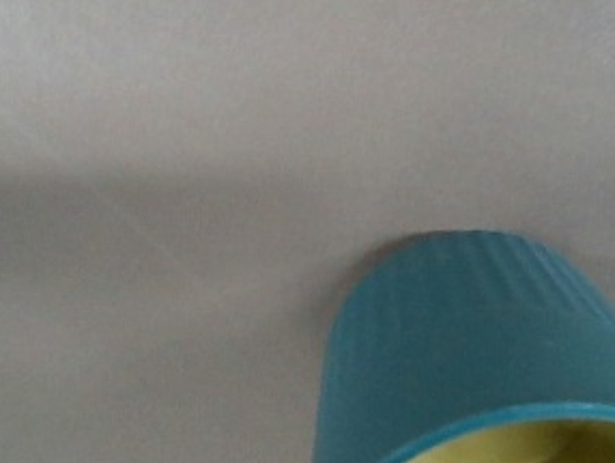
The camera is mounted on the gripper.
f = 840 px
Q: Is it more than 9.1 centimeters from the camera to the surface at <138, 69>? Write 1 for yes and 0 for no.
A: 1
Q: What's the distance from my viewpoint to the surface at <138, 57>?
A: The camera is 22.3 centimeters from the surface at <138, 57>.
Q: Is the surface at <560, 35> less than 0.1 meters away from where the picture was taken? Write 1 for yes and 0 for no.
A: 0
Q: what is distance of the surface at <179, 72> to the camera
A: It's 22.2 centimeters away.
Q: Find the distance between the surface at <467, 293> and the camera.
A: Roughly 17.0 centimeters from the viewpoint.
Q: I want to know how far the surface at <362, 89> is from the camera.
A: It's 21.4 centimeters away.
